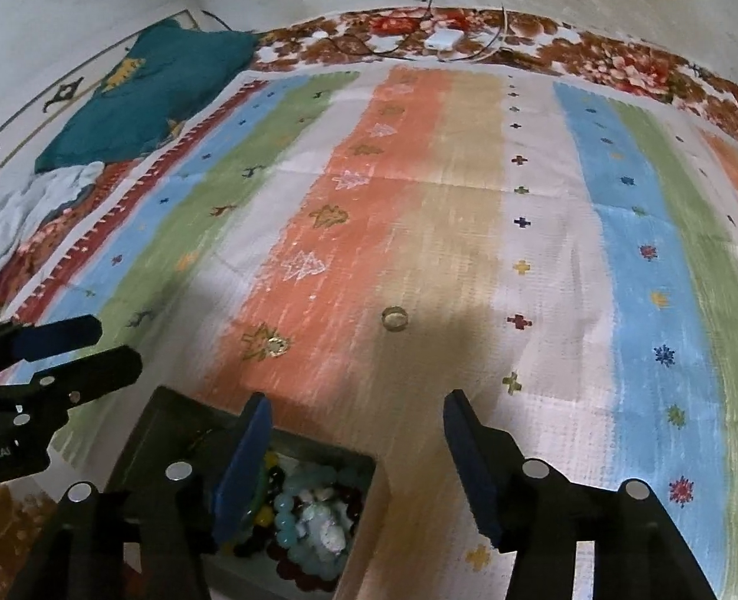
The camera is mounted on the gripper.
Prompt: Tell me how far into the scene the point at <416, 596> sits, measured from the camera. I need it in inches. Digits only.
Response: 5.9

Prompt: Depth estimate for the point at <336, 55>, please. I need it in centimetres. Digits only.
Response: 74.4

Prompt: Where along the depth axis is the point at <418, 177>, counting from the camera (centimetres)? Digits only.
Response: 39.1

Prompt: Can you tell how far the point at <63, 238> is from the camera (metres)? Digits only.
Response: 0.432

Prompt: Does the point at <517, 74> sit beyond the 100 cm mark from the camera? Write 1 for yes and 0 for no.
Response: 0

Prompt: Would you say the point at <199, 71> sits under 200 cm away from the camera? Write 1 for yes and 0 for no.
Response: 1

